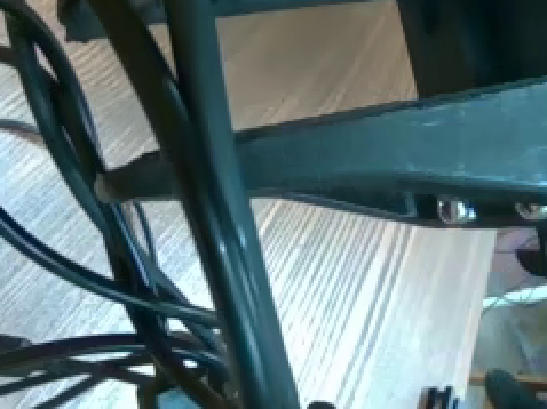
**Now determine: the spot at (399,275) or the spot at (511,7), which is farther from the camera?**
The spot at (399,275)

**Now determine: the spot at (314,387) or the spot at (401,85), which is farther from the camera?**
The spot at (401,85)

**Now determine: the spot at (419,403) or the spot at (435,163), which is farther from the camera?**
The spot at (419,403)

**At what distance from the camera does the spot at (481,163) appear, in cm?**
9.6 centimetres

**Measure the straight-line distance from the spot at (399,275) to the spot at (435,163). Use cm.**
50.6 centimetres

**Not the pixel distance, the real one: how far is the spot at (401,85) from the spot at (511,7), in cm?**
55.4 centimetres

